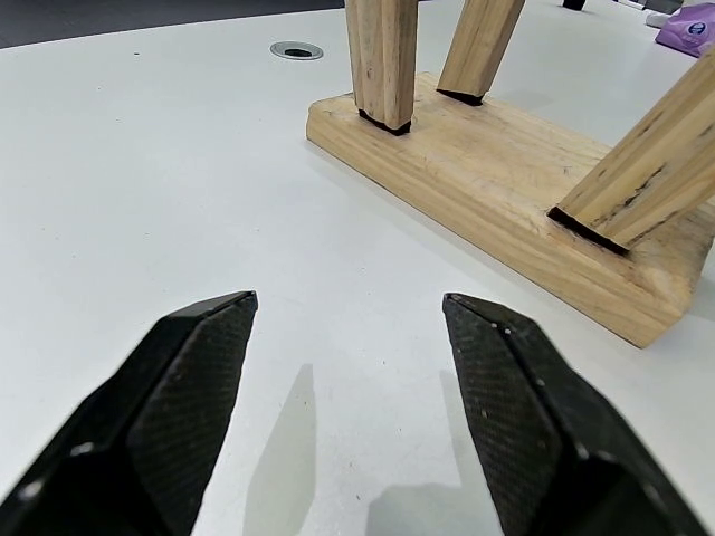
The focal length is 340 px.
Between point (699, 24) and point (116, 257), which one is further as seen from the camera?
point (699, 24)

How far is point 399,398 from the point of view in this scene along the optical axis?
0.139m

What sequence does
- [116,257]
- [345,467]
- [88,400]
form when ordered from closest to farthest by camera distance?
[88,400] → [345,467] → [116,257]

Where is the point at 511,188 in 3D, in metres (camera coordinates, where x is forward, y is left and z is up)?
(0.198, -0.090, 0.057)

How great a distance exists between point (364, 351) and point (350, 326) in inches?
0.57

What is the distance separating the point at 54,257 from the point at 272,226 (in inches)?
4.07

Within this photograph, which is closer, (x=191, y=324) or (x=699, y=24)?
(x=191, y=324)

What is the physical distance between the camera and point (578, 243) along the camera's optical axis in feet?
0.565

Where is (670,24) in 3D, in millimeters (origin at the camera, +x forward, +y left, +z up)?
(567, -544, 452)

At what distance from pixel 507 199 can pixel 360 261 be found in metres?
0.091

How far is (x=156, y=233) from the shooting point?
179mm

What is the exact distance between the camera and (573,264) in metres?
0.171

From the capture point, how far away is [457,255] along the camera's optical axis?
0.201m

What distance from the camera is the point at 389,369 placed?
0.148 m

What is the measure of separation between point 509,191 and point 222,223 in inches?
6.51

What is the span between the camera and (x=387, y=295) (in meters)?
0.174

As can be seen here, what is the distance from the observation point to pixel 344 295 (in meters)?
0.171
